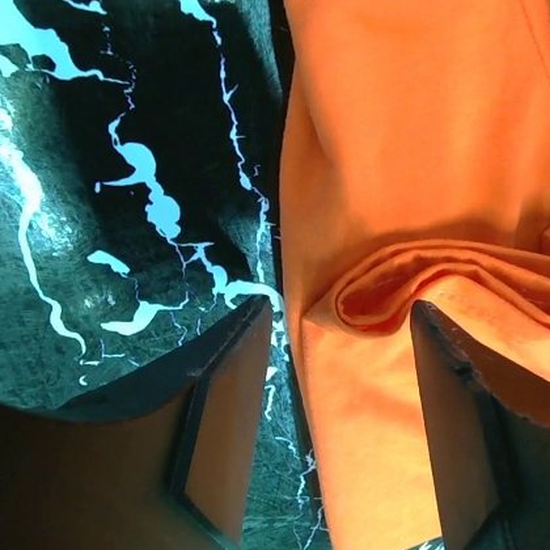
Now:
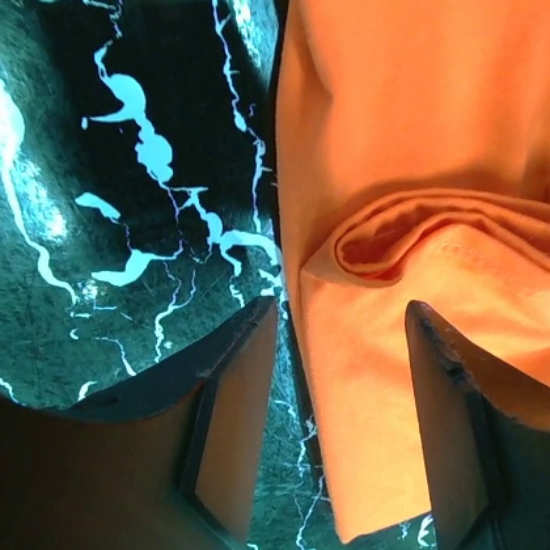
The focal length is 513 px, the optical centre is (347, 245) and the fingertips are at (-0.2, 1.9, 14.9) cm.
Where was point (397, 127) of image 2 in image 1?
[396, 184]
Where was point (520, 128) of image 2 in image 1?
[515, 181]
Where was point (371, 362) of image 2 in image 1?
[369, 401]
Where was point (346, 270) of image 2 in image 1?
[345, 321]
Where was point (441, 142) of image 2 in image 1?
[438, 195]
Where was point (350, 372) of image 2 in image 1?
[349, 412]
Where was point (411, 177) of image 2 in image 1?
[409, 228]
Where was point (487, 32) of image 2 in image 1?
[483, 94]
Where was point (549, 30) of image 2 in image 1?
[542, 91]
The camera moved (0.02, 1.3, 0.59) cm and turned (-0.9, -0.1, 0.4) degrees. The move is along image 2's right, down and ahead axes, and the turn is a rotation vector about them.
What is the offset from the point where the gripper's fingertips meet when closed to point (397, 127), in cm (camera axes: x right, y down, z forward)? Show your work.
Same point in image 1: (396, 184)
Lens distortion: small
Corrected for the turn = (396, 184) rotated by (0.9, 0.1, -0.4) degrees = (397, 175)
Disparity in y = 175 - 127 = 48 px
Pixels from centre = 175 - 245 = -70 px
Depth = (focal length * move down - pixels from centre * move ahead) / disparity = (513 * 1.3 - (-70) * 0.59) / 48 = (666.9 - (-41.3)) / 48 = 708.2 / 48 = 14.8 cm
Right of the camera = (x - centre x) * depth / focal length = (397 - 347) * 14.8 / 513 = 1.4 cm
Down from the camera = (y - centre y) * depth / focal length = (127 - 245) * 14.8 / 513 = -3.4 cm
Offset = (right, down, depth) - fingertips = (1.4, -3.4, 14.8) - (-0.2, 1.9, 14.9) = (1.6, -5.3, -0.1) cm
Would closing now pinch that exact spot? no
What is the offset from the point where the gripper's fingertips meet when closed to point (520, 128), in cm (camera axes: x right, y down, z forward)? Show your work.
Same point in image 1: (515, 181)
Lens distortion: small
Corrected for the turn = (515, 181) rotated by (0.9, 0.1, -0.4) degrees = (516, 172)
Disparity in y = 172 - 128 = 44 px
Pixels from centre = 172 - 245 = -73 px
Depth = (focal length * move down - pixels from centre * move ahead) / disparity = (513 * 1.3 - (-73) * 0.59) / 44 = (666.9 - (-43.07)) / 44 = 709.97 / 44 = 16.1 cm
Right of the camera = (x - centre x) * depth / focal length = (520 - 347) * 16.1 / 513 = 5.4 cm
Down from the camera = (y - centre y) * depth / focal length = (128 - 245) * 16.1 / 513 = -3.7 cm
Offset = (right, down, depth) - fingertips = (5.4, -3.7, 16.1) - (-0.2, 1.9, 14.9) = (5.6, -5.6, 1.2) cm
Would closing now pinch that exact spot? no
